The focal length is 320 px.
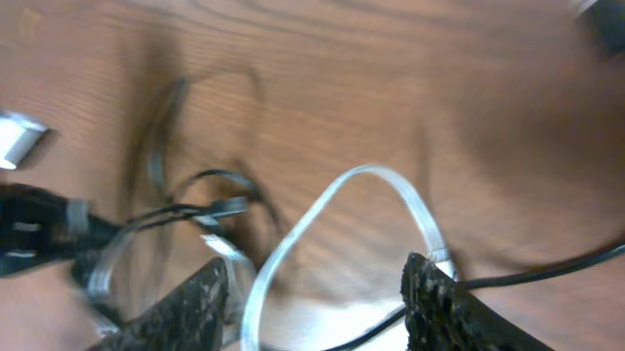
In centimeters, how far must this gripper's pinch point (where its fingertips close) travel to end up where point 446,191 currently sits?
12.2

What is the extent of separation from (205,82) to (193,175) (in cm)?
9.6

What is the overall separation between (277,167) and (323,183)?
4.6 centimetres

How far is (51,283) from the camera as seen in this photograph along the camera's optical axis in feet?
1.496

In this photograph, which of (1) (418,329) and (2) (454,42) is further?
(2) (454,42)

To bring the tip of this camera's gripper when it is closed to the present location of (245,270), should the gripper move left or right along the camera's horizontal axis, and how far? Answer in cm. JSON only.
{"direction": "left", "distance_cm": 5.2}

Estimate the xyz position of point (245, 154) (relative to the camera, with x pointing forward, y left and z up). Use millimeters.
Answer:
(277, 56, 17)

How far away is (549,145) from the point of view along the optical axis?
16.0cm

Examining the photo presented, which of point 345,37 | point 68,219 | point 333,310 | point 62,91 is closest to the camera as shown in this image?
point 333,310

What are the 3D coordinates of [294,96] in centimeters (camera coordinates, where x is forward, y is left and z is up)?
(25.5, 1.2, 6.3)

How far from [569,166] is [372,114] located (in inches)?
4.39

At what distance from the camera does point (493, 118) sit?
17.6 centimetres

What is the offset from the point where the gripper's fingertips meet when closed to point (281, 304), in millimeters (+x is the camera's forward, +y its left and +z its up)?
(141, 21, -63)

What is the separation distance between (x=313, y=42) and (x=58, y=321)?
496 millimetres

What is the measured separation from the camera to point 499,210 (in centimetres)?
16.9

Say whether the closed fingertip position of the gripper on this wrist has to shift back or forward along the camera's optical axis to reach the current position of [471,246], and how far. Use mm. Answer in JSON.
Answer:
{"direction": "forward", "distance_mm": 79}

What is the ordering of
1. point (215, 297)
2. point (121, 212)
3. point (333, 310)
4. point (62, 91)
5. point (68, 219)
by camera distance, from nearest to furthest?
point (215, 297), point (333, 310), point (68, 219), point (121, 212), point (62, 91)

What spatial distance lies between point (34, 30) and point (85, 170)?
1.458 ft

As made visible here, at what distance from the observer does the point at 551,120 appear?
161 millimetres

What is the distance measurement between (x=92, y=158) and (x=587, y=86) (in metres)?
0.523

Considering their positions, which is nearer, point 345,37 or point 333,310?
point 333,310

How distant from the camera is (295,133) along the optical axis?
250 millimetres

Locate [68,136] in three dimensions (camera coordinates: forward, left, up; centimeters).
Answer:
(49.1, 37.7, 5.8)

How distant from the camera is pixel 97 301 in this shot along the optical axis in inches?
10.14

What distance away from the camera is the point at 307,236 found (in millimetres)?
232

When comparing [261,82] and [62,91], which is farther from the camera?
[62,91]

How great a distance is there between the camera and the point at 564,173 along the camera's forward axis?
155 mm
